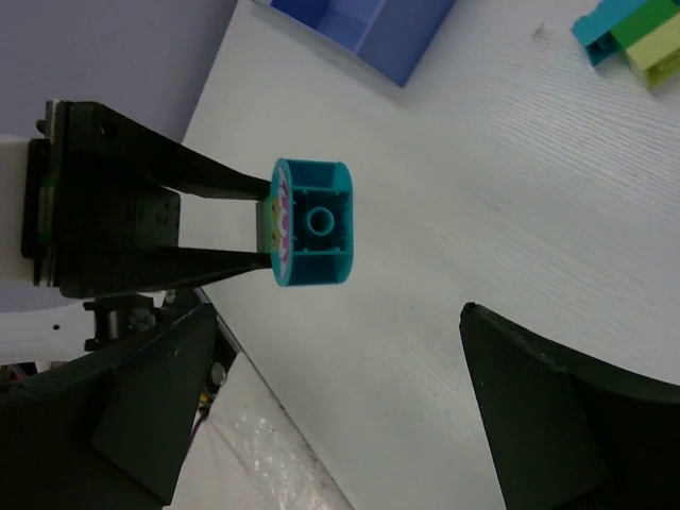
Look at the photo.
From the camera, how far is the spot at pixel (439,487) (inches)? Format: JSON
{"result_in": 13.5}
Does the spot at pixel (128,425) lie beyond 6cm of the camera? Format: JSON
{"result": true}
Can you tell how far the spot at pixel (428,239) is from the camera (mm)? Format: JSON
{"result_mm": 374}
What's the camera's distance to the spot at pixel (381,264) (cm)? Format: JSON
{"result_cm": 40.5}
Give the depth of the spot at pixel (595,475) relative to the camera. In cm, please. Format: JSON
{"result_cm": 6.9}
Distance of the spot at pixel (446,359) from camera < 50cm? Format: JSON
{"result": true}
